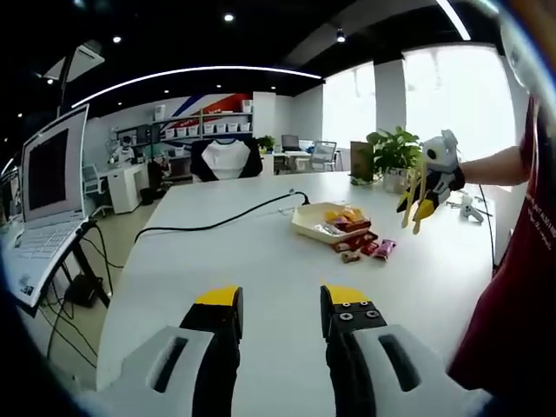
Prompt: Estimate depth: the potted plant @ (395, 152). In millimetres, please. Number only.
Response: 813

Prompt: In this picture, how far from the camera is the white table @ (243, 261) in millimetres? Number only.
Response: 341

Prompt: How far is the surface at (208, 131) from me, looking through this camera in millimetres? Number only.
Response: 4163

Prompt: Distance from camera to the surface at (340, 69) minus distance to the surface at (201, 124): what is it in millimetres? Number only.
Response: -1160

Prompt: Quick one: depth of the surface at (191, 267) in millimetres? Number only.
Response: 308

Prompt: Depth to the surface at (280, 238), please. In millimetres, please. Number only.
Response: 427

